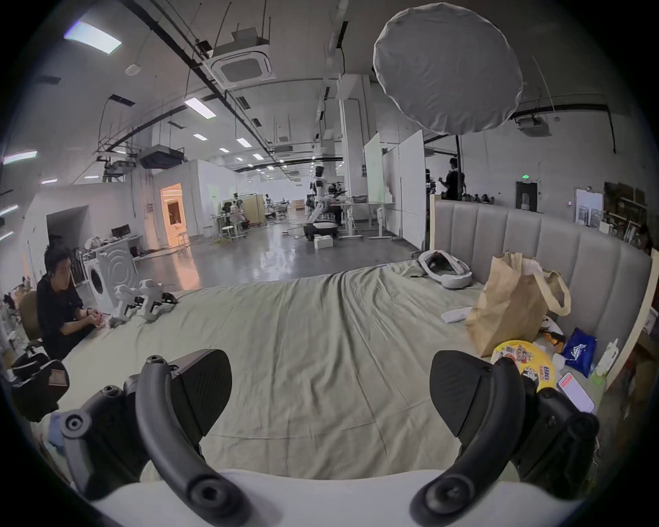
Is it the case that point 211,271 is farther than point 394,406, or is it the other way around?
point 211,271

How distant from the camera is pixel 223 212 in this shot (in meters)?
5.694

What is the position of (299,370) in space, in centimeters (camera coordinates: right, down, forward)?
(-7.3, 25.9, 42.7)

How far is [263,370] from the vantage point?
0.427 meters

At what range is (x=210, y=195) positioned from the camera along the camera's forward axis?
5.847 m

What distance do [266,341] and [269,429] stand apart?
0.940 ft

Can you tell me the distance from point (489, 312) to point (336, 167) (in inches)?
281.00

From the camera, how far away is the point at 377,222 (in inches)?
202.44

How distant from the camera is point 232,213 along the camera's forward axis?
5455 millimetres

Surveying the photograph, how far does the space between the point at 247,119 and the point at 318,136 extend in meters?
2.657

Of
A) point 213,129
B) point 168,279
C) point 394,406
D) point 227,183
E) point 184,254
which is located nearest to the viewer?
point 394,406

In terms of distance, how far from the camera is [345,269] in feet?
8.113

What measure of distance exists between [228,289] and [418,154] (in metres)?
2.766

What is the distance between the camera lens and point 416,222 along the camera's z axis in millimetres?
2771

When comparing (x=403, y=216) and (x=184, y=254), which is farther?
(x=184, y=254)

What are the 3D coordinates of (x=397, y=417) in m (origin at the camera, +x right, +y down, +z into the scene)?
(0.130, 0.295, 0.286)

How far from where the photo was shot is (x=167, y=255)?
14.539ft

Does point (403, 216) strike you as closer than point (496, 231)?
No

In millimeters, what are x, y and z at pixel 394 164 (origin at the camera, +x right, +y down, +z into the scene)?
(1215, -1872, 3231)

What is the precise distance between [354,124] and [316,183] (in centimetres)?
304.7

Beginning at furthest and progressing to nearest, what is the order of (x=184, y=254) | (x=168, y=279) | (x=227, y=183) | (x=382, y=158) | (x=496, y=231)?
(x=227, y=183)
(x=184, y=254)
(x=382, y=158)
(x=168, y=279)
(x=496, y=231)

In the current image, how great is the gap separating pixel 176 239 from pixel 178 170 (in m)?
2.511

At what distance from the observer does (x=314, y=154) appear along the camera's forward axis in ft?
21.557
